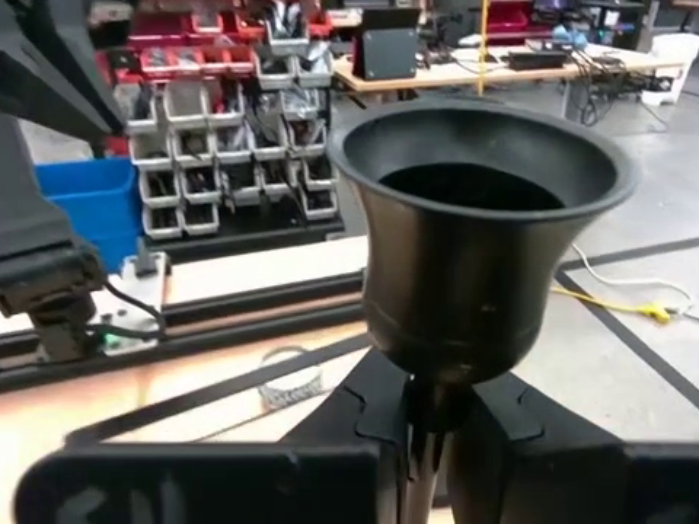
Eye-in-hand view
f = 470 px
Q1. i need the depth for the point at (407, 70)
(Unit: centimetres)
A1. 199.3 centimetres.

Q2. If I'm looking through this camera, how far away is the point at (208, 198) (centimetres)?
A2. 208.5 centimetres.

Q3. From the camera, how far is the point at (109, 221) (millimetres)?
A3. 1964 millimetres.

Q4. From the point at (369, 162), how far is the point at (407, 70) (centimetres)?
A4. 209.1 centimetres.

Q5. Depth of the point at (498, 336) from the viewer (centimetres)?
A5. 6.4 centimetres.

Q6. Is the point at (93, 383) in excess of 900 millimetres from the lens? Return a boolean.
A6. False

